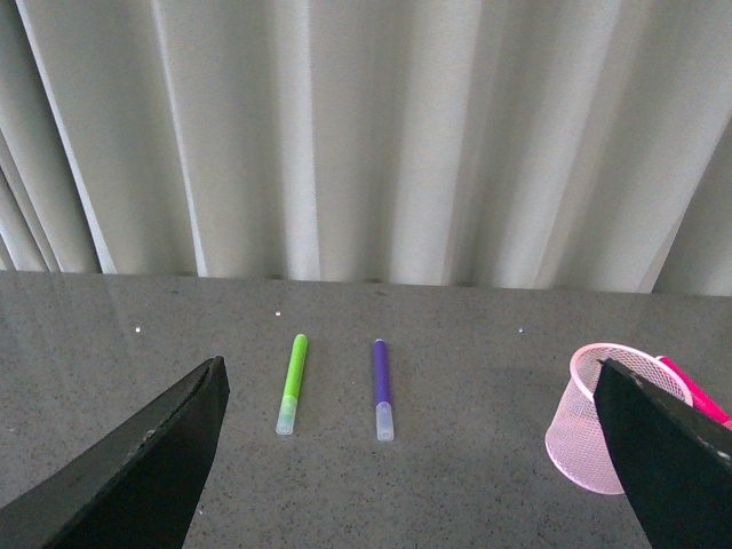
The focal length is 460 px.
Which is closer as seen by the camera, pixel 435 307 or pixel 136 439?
pixel 136 439

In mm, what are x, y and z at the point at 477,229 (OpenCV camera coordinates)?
(167, -77, 681)

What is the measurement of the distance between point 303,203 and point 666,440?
0.549 metres

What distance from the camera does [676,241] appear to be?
2.189 feet

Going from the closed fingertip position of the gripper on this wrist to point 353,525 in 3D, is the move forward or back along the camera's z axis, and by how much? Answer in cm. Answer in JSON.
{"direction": "forward", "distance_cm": 25.6}

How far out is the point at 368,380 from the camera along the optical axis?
1.626 ft

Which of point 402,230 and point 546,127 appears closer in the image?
point 546,127

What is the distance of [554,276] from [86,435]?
0.626 m

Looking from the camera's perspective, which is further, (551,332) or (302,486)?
(551,332)

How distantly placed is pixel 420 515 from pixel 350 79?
449 mm

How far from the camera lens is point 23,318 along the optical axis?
55.4cm

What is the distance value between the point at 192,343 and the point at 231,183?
21.2 centimetres

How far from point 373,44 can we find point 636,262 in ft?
1.559

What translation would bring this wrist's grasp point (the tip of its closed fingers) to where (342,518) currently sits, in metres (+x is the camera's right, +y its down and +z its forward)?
(-0.027, 0.168, 0.260)

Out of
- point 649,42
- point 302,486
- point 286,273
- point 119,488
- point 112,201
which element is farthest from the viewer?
point 286,273

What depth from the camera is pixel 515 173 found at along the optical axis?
2.000 ft

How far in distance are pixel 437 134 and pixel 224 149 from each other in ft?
0.859

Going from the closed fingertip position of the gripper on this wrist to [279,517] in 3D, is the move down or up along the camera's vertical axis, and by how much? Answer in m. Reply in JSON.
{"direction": "down", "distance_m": 0.166}

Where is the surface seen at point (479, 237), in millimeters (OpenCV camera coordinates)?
(173, -66, 692)

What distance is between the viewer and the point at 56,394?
1.489 ft

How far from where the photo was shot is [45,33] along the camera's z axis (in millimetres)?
461

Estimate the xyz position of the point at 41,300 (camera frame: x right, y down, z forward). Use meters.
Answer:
(-0.421, 0.025, 0.587)

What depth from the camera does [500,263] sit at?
68.0 centimetres

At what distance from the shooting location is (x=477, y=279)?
2.367 ft

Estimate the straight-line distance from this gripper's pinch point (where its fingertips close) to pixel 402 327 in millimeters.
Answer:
480

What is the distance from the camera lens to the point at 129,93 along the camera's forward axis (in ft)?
1.778

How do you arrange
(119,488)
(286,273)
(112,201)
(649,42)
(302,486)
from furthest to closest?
(286,273)
(112,201)
(649,42)
(302,486)
(119,488)
